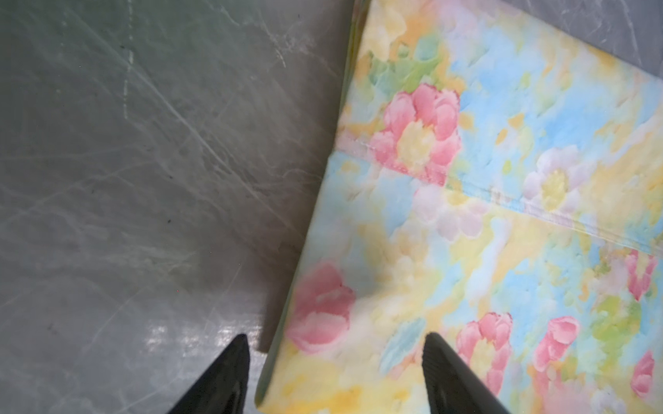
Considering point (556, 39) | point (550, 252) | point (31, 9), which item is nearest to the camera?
point (31, 9)

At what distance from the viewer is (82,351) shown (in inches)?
4.31

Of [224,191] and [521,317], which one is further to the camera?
[521,317]

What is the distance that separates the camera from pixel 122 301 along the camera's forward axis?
0.11 m

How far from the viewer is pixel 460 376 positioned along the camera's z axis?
7.4cm

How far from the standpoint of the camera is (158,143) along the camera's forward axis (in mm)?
106

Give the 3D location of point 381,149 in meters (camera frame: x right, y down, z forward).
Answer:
(0.021, -0.023, 0.108)

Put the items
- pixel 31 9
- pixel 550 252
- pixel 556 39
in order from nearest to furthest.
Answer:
pixel 31 9
pixel 556 39
pixel 550 252

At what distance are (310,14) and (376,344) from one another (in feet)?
0.46

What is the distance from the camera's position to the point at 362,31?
10.1 cm

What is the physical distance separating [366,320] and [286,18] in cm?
12.7

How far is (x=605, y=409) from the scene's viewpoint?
6.66 inches

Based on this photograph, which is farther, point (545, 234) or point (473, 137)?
point (545, 234)

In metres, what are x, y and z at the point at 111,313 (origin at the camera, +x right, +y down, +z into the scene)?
(-0.089, 0.040, 0.110)

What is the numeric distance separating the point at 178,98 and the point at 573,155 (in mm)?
188

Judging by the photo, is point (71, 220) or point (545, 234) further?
point (545, 234)

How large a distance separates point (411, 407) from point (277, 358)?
72 millimetres

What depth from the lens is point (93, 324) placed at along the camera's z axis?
10.9 cm

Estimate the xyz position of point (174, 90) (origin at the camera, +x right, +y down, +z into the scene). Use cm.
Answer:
(-6.2, -4.3, 10.4)

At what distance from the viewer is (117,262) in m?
0.11

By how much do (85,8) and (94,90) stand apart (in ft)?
0.09

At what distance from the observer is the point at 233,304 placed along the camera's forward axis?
4.79 inches

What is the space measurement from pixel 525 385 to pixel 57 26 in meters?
0.27
